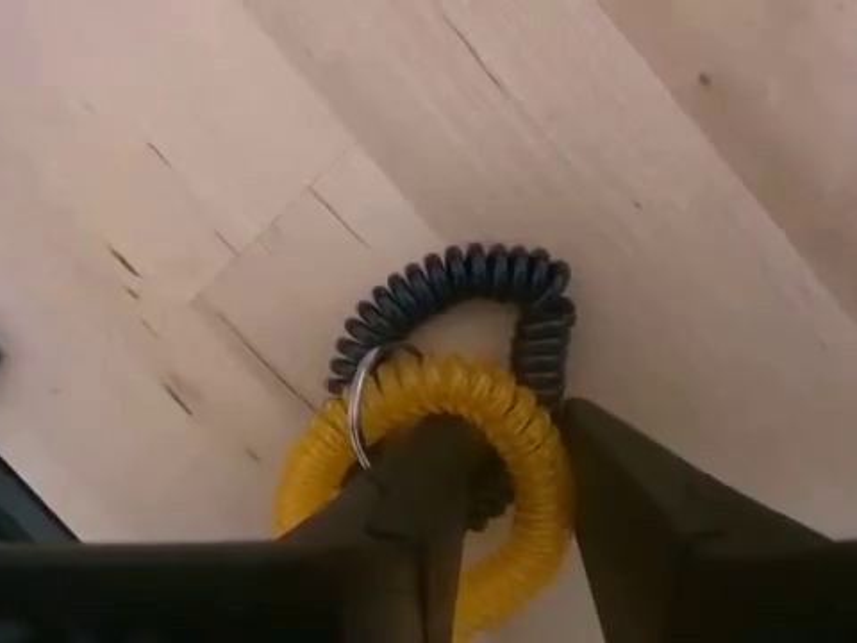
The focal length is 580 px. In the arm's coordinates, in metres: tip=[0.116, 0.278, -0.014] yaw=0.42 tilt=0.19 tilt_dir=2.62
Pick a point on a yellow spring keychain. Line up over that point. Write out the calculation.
Yellow spring keychain: at (507, 420)
Spot straight below the gripper: (521, 424)
Gap right in the image ≈ -0.003 m
Gap up in the image ≈ 0.006 m
Image right, in the arm's axes = (cos(yaw), sin(yaw)) = (cos(0.42), sin(0.42)) = (0.913, 0.408)
Image up, in the arm's axes = (-sin(yaw), cos(yaw)) = (-0.408, 0.913)
Move = gap right × image right + gap up × image up = -0.003 × (0.913, 0.408) + 0.006 × (-0.408, 0.913) = (-0.005, 0.004) m
Target = tip + move = (0.116, 0.278) + (-0.005, 0.004) = (0.111, 0.282) m
Distance to move = √((-0.005)² + 0.004²) = 0.006 m
Already lined up (within 0.02 m)? 0.006 < 0.02, so yes
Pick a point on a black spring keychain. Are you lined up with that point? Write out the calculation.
Black spring keychain: at (456, 288)
Spot straight below the gripper: (521, 424)
Gap right in the image ≈ -0.012 m
Gap up in the image ≈ 0.026 m
Image right, in the arm's axes = (cos(yaw), sin(yaw)) = (cos(0.42), sin(0.42)) = (0.913, 0.408)
Image up, in the arm's axes = (-sin(yaw), cos(yaw)) = (-0.408, 0.913)
Move = gap right × image right + gap up × image up = -0.012 × (0.913, 0.408) + 0.026 × (-0.408, 0.913) = (-0.022, 0.019) m
Target = tip + move = (0.116, 0.278) + (-0.022, 0.019) = (0.094, 0.297) m
Distance to move = √((-0.022)² + 0.019²) = 0.029 m
Lined up (within 0.02 m)? 0.029 ≥ 0.02, so no
